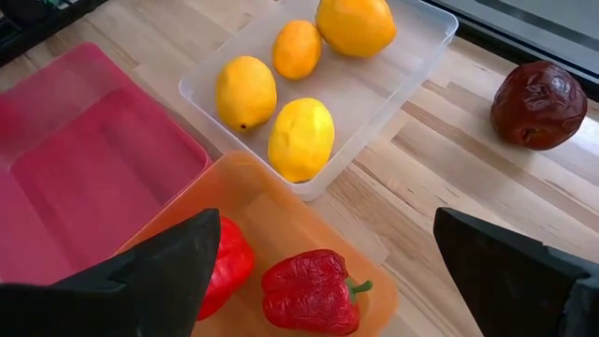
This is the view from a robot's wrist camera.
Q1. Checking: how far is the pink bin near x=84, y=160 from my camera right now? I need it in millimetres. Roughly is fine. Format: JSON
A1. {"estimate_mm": 366}

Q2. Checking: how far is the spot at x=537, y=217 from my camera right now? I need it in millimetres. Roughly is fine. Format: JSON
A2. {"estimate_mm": 285}

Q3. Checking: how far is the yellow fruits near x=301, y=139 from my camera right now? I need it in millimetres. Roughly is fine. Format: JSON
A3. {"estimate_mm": 278}

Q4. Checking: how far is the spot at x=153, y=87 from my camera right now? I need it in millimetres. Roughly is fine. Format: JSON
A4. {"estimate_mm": 406}

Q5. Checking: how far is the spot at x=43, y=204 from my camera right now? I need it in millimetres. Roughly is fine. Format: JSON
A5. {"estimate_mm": 344}

